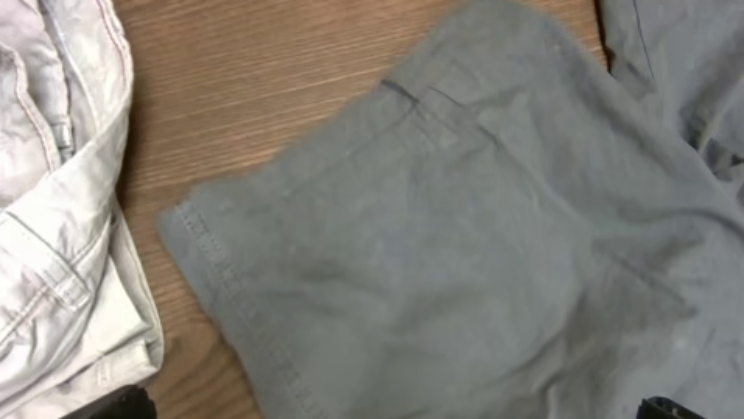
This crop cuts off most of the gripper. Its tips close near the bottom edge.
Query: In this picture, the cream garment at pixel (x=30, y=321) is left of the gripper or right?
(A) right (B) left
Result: B
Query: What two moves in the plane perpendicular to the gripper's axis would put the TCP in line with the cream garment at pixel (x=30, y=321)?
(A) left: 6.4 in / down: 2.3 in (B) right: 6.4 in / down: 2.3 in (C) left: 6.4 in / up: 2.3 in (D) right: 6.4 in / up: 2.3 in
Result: A
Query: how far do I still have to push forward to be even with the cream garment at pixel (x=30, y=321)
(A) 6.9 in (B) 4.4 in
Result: B
